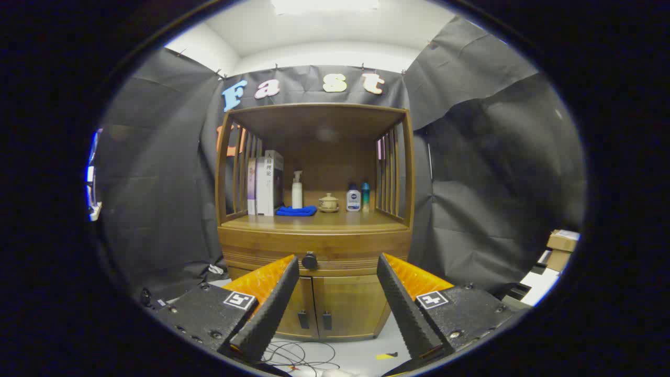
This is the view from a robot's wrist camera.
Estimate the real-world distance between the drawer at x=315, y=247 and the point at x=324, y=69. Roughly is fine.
About 162 cm apart.
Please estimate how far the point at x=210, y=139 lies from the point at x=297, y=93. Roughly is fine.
Close to 81 cm.
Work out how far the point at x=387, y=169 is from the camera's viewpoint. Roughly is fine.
It's about 62 cm away.
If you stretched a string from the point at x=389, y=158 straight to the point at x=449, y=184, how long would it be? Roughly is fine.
It's about 57 cm.
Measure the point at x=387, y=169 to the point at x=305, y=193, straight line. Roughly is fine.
Estimated: 37 cm.
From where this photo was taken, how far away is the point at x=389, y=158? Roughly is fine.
Estimated at 58 cm.
